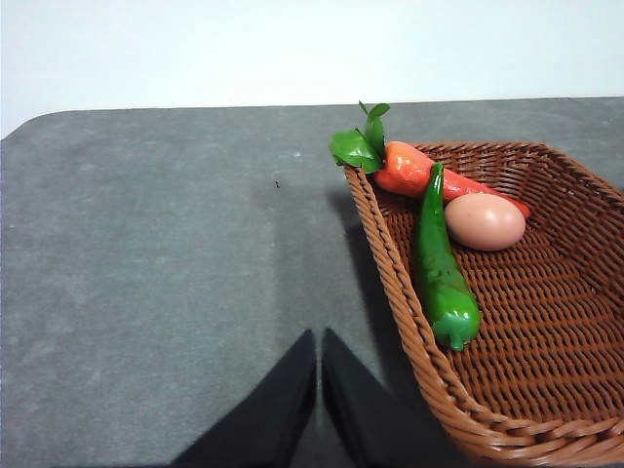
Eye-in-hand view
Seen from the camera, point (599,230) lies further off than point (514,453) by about 17.1 centimeters.
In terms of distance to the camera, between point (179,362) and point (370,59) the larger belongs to point (370,59).
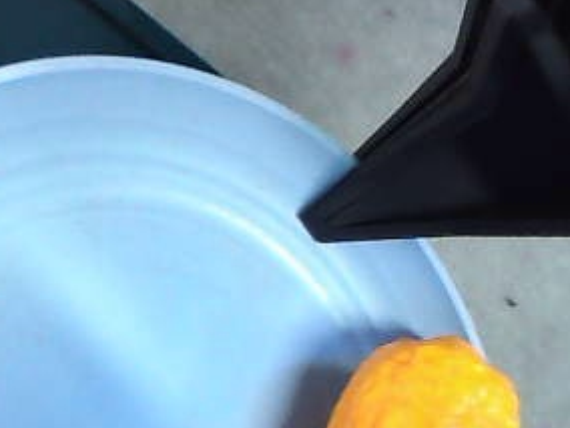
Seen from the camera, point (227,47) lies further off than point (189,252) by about 14.1 centimeters.
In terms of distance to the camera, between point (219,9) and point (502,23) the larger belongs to point (219,9).
